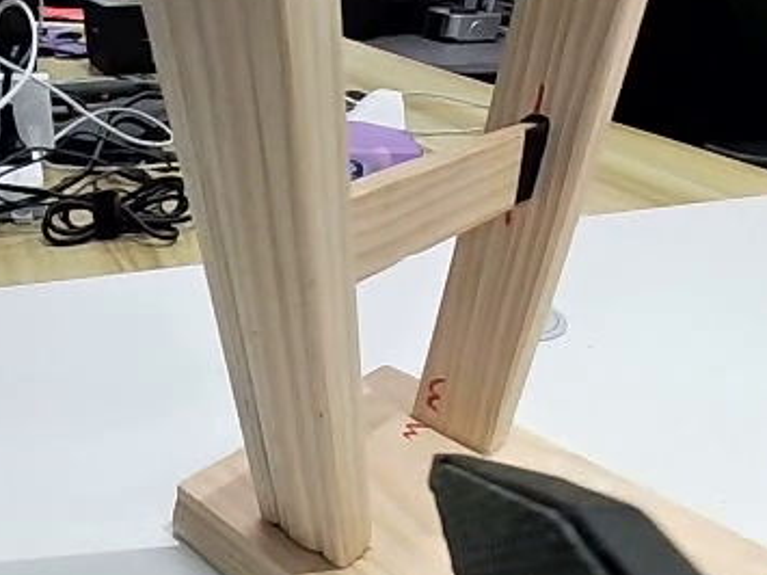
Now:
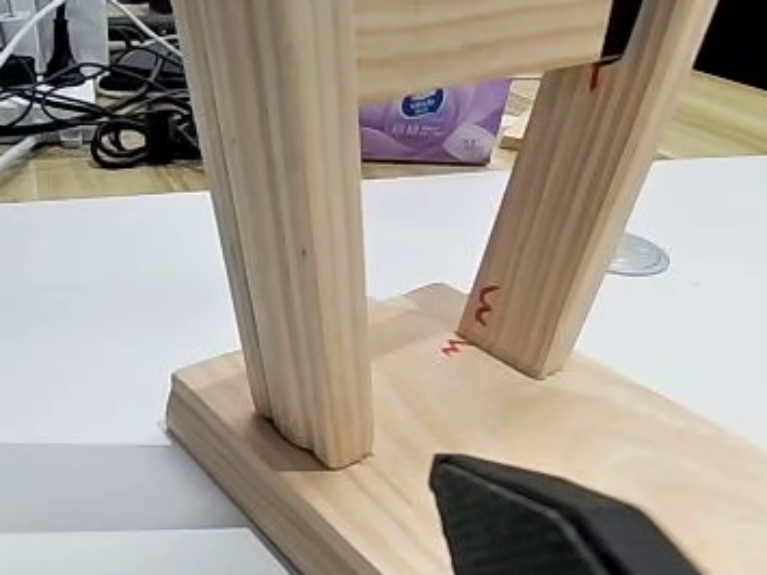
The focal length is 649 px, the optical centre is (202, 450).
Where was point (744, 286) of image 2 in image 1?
[635, 345]
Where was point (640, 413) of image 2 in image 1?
hidden
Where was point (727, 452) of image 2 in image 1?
hidden
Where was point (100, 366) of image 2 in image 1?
[65, 459]
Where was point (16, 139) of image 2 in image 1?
out of view
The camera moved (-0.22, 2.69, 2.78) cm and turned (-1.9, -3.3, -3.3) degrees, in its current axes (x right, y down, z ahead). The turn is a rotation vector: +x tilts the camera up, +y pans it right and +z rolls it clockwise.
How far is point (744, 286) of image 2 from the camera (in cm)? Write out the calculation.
Same point in image 1: (635, 345)
Lens distortion: small
With the camera's turn undone = (635, 345) rotated by (1.9, 3.3, 3.3) degrees = (700, 345)
Parallax in y = 345 − 286 = 59 px
Pixels from centre = 345 − 450 = -105 px
Depth = (focal length × move down − pixels from centre × move ahead) ÷ parallax = (649 × 2.69 − (-105) × 2.78) ÷ 59 = (1745.81 − (-291.9)) ÷ 59 = 2037.71 ÷ 59 = 34.5 cm
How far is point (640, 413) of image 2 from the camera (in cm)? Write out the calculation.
Same point in image 1: hidden, so can't triangulate
Depth ≈ 20.3 cm
